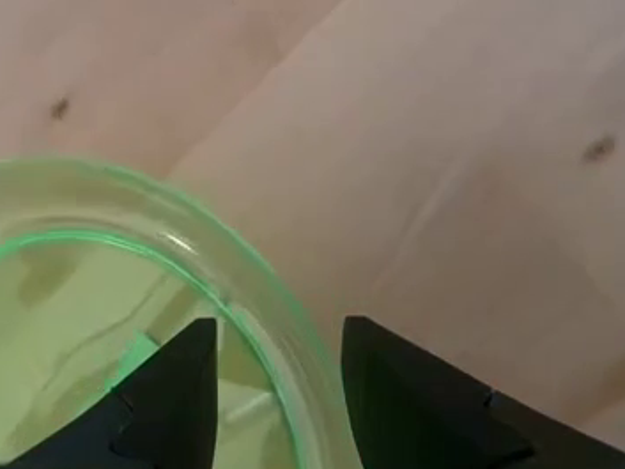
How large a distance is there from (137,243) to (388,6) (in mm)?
74

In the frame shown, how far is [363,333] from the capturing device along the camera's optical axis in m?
0.098

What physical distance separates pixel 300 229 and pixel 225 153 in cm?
2.3

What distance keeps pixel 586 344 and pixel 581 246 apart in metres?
0.018

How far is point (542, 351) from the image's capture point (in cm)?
11.5

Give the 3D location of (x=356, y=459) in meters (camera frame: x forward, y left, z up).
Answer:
(0.123, -0.009, -0.048)

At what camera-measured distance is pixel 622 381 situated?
112mm

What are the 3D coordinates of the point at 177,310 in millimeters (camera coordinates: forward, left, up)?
(129, 31, -17)

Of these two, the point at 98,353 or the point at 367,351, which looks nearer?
the point at 367,351

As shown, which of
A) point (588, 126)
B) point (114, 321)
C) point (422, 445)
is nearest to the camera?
point (422, 445)

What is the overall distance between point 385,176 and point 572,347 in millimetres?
47

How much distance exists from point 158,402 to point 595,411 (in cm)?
8.5

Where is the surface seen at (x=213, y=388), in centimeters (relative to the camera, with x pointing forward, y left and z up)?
(9.3, 1.7, -2.6)

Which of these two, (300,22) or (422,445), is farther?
(300,22)

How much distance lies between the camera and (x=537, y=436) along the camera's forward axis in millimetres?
67

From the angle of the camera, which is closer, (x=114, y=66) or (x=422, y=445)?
(x=422, y=445)

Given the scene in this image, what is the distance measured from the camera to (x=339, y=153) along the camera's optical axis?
4.74 inches

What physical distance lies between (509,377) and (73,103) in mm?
113

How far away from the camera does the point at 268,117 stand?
0.403 feet

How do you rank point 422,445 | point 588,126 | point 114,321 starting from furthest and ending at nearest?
point 114,321
point 588,126
point 422,445

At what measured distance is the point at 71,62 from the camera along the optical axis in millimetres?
132

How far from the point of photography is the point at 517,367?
0.380 feet

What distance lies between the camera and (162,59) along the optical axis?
127mm
